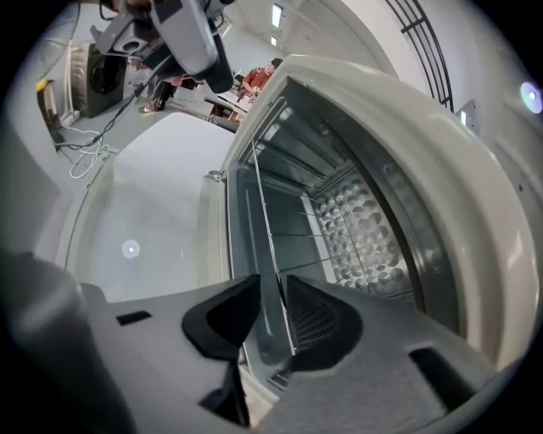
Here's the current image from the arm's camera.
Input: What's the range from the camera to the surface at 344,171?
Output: 0.281 m
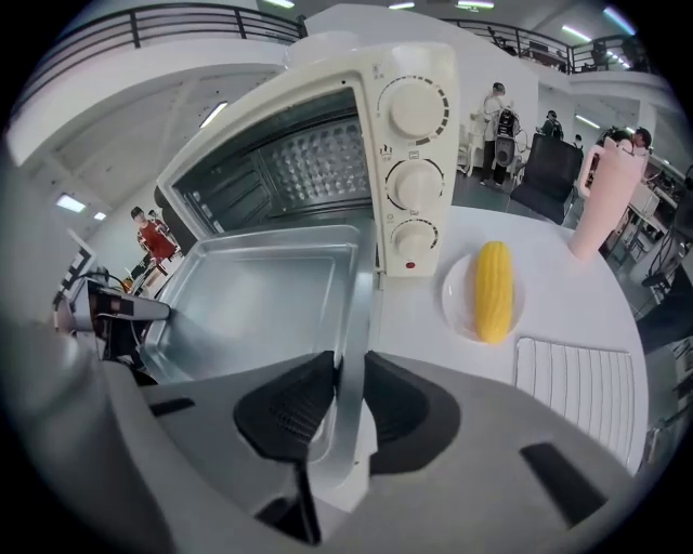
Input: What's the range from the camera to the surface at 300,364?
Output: 0.083 m
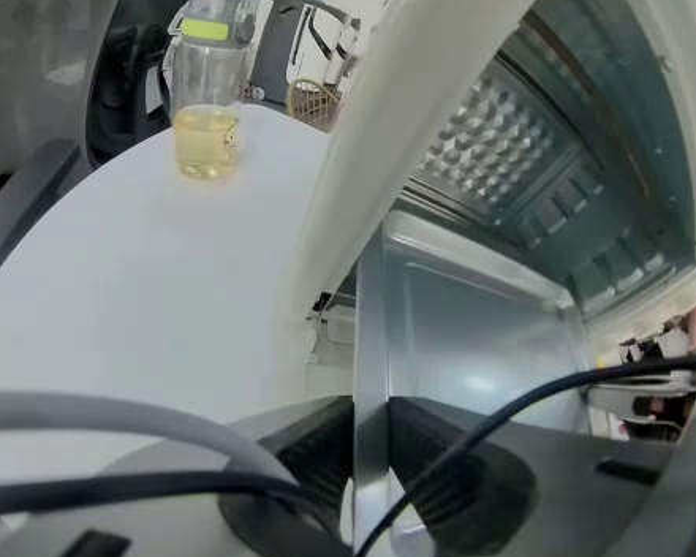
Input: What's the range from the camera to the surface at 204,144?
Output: 0.200 m
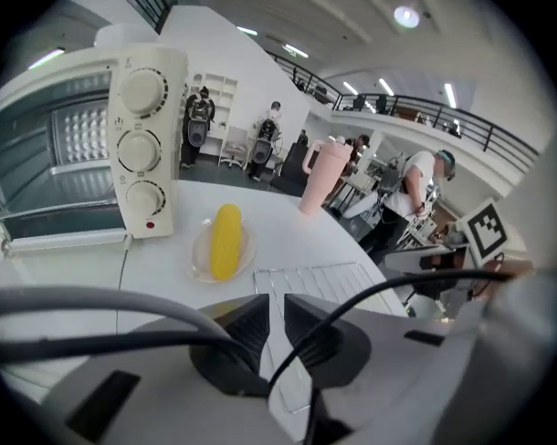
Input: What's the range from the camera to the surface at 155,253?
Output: 0.170 m
